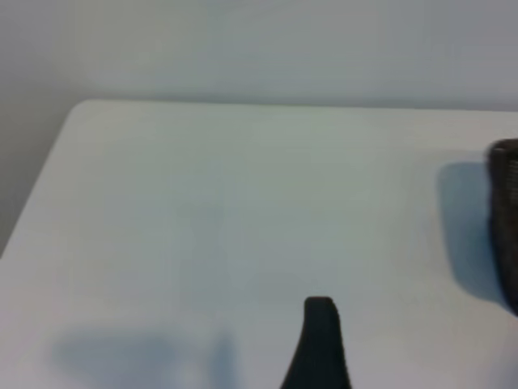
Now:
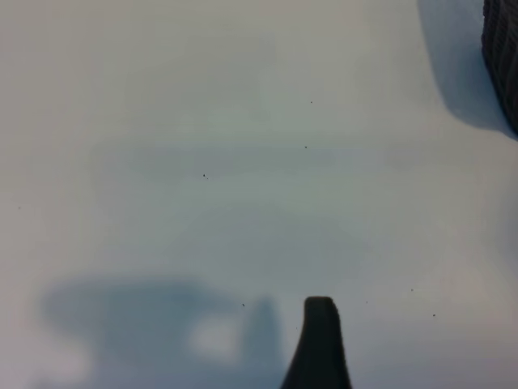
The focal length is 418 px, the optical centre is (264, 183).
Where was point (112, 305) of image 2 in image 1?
out of view
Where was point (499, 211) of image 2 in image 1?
[491, 374]
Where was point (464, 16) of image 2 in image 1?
[475, 194]
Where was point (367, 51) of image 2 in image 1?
[393, 219]
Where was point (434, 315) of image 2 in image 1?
out of view
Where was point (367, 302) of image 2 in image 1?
out of view
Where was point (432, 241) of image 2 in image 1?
out of view
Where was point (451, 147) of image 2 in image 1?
[455, 312]
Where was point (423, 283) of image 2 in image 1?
out of view
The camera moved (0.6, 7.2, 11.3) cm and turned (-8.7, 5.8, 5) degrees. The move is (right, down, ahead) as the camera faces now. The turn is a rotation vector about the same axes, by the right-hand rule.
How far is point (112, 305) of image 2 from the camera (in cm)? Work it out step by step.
Same point in image 1: out of view, so can't triangulate
Depth ≈ 26.2 cm
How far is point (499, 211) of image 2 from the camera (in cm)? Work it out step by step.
Same point in image 1: (491, 374)
Lens distortion: small
Without the rotation = (491, 374) rotated by (8.7, -5.8, -5) degrees = (441, 278)
Parallax in y = 278 − 211 = 67 px
Pixels from centre = 278 − 183 = 95 px
Depth = (focal length × move down − pixels from centre × move ahead) / parallax = (418 × 7.2 − 95 × 11.3) / 67 = (3009.6 − 1073.5) / 67 = 1936.1 / 67 = 28.9 cm
